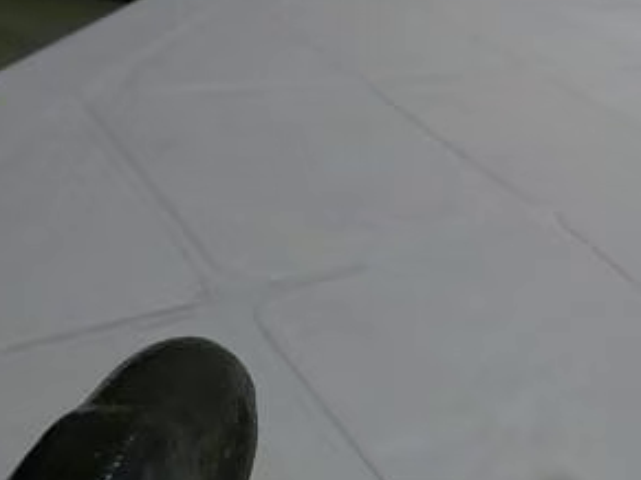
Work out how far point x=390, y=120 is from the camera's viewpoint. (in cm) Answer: ~32.9 centimetres
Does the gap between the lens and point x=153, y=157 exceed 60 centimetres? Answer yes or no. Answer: no
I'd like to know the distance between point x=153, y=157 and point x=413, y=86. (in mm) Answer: ~142 millimetres
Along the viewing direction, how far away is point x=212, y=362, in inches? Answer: ~3.8 inches
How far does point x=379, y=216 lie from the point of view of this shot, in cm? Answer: ~25.5 centimetres
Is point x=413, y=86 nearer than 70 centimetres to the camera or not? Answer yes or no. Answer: yes
